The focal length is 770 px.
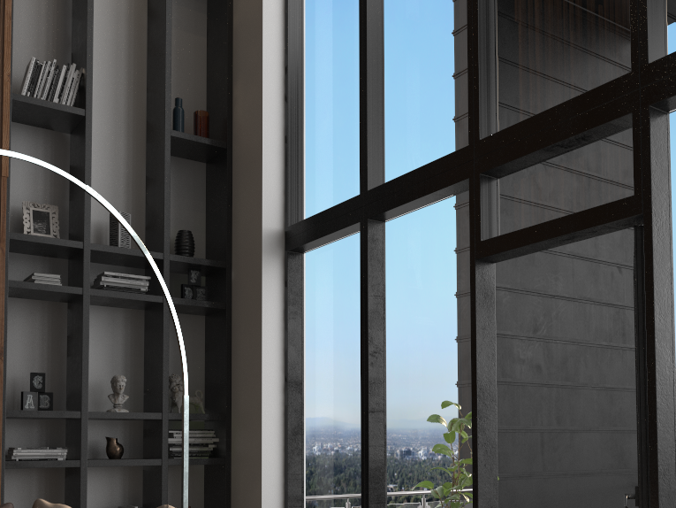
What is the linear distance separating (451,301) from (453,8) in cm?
146

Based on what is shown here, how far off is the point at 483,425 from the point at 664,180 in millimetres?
1254

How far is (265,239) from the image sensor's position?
4.99 m

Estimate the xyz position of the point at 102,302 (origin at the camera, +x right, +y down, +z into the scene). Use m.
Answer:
(-1.49, 0.30, 4.93)

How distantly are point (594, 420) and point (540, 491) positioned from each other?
40.3 inches

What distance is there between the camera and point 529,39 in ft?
12.1

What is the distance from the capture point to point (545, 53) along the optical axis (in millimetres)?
3581

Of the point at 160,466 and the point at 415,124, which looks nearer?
the point at 415,124

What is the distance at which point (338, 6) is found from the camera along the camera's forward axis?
5072 mm

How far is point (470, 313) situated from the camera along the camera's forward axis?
356 cm

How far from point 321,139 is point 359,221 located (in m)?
0.87

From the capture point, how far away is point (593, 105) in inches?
125

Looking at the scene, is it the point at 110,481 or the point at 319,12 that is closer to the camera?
the point at 110,481

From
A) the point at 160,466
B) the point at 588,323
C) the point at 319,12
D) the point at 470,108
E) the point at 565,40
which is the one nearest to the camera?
the point at 565,40

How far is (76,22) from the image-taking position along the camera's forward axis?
528 centimetres

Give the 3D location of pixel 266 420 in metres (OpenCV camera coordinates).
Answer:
(-0.45, 1.03, 4.72)

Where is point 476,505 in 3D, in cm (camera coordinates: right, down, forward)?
(62, 111, 333)

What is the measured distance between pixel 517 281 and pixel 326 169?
284cm

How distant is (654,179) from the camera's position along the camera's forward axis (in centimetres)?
291

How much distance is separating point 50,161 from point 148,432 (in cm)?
183

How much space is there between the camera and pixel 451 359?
12.4 ft

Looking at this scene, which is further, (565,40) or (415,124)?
(415,124)

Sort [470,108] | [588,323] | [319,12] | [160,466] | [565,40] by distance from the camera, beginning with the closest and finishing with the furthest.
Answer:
[565,40] → [470,108] → [160,466] → [319,12] → [588,323]
